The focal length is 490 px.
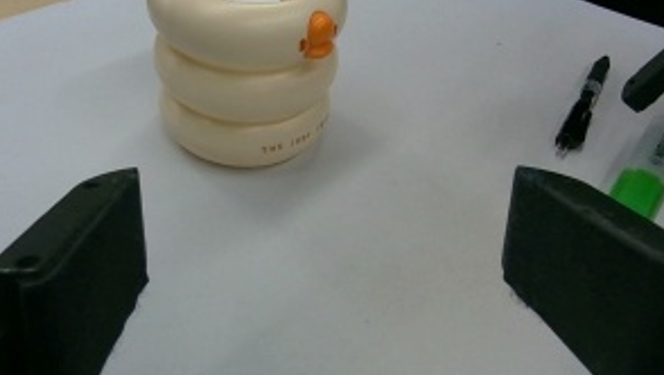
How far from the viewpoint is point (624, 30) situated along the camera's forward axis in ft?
1.555

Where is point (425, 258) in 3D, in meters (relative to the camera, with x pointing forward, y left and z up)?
(0.253, -0.046, -0.035)

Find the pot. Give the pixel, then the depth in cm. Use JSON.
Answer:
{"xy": [247, 48], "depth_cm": 21.5}

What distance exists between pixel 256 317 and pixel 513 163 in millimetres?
191

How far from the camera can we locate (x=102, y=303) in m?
0.075

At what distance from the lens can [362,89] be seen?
350mm

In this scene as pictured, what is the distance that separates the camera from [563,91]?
0.384 meters

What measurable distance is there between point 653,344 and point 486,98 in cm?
31.4

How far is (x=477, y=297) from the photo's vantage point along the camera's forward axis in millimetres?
242

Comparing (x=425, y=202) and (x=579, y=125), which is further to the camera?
(x=579, y=125)

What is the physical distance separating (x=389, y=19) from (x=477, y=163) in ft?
0.608

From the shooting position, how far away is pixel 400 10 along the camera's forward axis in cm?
44.7

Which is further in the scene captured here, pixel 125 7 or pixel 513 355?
pixel 125 7

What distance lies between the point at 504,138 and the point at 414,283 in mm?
142

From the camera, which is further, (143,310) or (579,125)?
(579,125)

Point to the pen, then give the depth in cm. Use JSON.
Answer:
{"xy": [583, 105], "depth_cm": 35.4}

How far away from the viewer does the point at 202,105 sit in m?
0.240

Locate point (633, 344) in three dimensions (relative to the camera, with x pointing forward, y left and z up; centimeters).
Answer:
(7.2, -4.1, -2.1)

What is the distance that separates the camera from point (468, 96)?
362 mm
